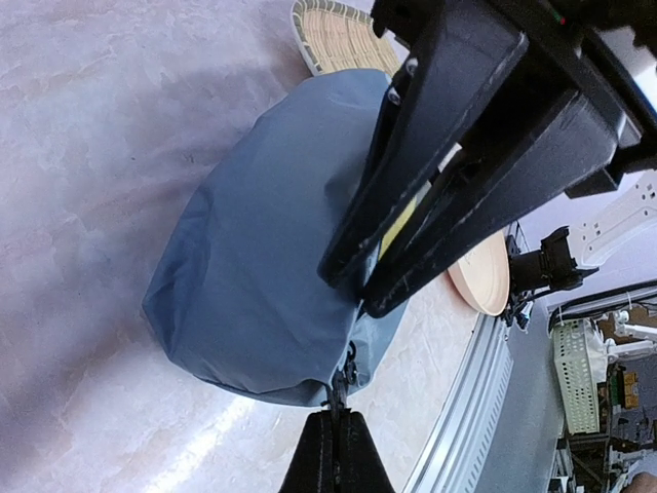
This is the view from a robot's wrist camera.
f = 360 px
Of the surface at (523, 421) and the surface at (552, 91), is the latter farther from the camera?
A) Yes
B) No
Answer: B) No
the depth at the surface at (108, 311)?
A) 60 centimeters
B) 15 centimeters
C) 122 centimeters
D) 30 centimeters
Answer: B) 15 centimeters
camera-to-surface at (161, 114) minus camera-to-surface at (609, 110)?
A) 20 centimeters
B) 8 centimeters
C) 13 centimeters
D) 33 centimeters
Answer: C) 13 centimeters
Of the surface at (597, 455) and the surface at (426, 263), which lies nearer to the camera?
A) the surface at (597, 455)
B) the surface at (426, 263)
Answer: B) the surface at (426, 263)
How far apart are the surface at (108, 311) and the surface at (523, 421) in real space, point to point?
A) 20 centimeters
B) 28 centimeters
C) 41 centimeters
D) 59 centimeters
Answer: D) 59 centimeters
